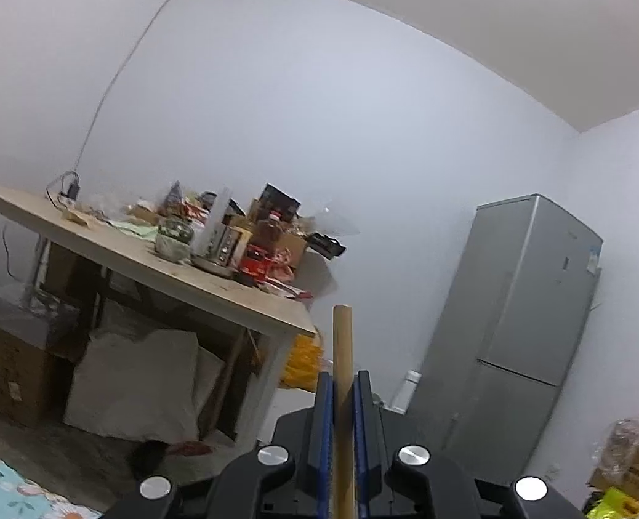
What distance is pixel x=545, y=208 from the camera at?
Around 1.65 m

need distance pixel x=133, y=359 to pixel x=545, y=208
Around 1.95 m

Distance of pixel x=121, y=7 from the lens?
Around 1.71 m

